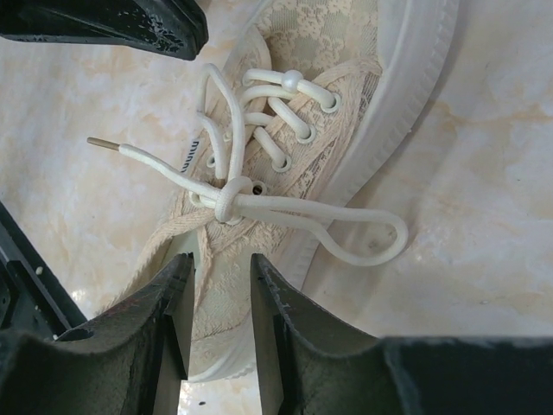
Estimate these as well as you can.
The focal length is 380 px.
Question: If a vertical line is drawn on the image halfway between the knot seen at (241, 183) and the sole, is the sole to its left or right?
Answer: right

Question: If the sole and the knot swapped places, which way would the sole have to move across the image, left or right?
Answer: left

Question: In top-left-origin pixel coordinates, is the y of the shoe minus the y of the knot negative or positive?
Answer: negative

